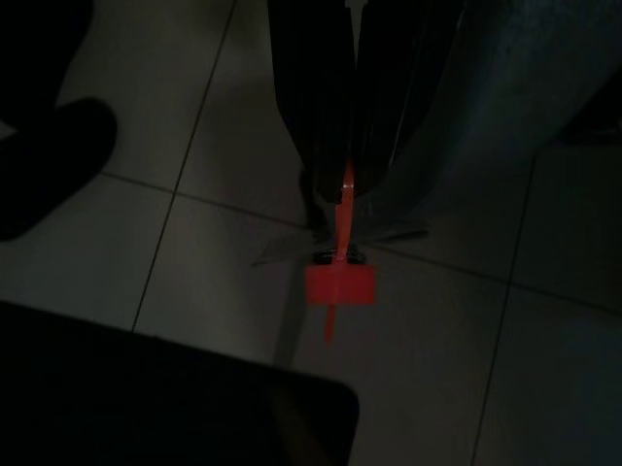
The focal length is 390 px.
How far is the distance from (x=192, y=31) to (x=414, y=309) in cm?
64.0

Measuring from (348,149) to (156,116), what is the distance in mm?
694

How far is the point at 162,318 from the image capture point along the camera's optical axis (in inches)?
25.72

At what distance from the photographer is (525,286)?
27.54 inches

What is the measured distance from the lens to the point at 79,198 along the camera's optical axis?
0.663 m

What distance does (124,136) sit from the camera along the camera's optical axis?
67.6 centimetres

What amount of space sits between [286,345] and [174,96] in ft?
1.580

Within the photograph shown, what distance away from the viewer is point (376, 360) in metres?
0.672

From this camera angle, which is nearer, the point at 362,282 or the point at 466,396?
the point at 362,282

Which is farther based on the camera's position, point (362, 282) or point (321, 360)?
point (321, 360)

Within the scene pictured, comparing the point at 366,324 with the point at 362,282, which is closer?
the point at 362,282

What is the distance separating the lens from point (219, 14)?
69.9 centimetres

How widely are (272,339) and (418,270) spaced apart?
283 mm

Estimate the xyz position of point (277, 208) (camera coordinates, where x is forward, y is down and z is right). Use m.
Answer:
(0.676, -0.057, -0.059)

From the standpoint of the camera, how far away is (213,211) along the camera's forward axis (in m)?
0.671

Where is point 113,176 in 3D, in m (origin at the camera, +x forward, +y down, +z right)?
(0.668, -0.113, -0.345)

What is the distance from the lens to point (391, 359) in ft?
2.210

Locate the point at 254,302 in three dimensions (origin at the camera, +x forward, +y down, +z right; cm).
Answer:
(66.2, 10.5, -9.8)

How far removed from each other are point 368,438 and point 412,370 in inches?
5.46

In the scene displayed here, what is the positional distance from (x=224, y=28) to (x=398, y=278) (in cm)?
55.1

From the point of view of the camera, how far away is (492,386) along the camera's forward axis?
68.5cm
